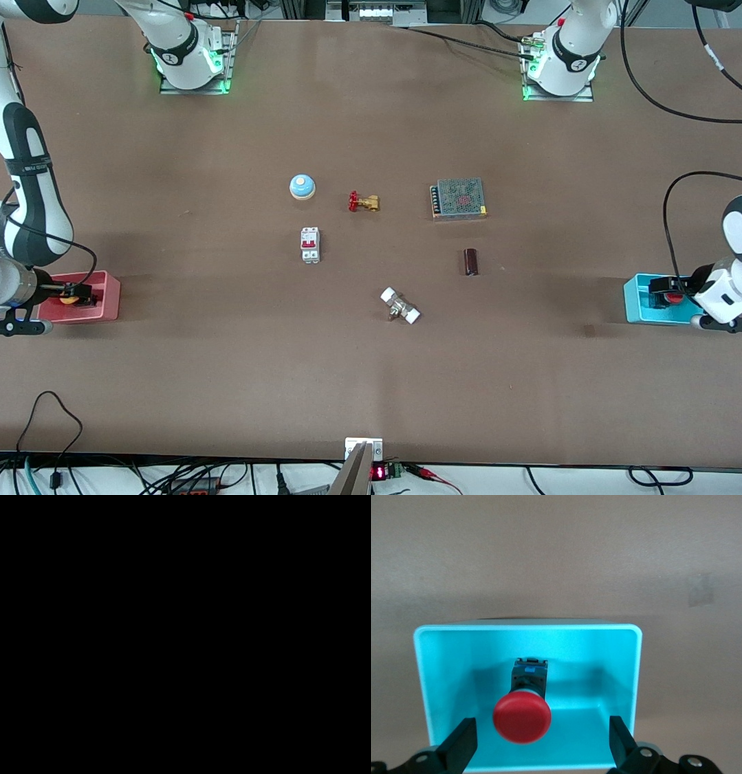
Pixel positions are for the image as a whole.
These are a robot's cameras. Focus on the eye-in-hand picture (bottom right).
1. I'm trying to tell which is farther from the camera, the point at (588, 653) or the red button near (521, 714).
the point at (588, 653)
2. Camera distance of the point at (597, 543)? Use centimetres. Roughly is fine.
~20 centimetres
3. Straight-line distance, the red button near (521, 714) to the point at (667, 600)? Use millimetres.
~169 millimetres
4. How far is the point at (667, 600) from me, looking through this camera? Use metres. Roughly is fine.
~0.22 metres
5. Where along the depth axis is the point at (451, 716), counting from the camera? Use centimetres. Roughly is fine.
~18 centimetres
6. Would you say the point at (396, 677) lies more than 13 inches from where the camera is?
no
